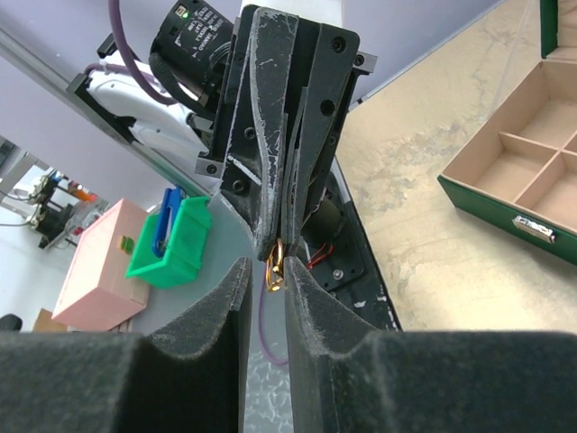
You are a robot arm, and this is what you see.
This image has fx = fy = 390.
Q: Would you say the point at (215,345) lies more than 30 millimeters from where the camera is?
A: yes
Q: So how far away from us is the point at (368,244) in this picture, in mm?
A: ~524 millimeters
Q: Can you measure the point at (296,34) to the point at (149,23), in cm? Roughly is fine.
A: ~51 centimeters
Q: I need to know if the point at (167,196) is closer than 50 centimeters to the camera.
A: no
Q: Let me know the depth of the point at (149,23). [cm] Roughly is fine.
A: ~61 centimeters
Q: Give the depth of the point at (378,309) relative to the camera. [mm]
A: ~457 millimeters
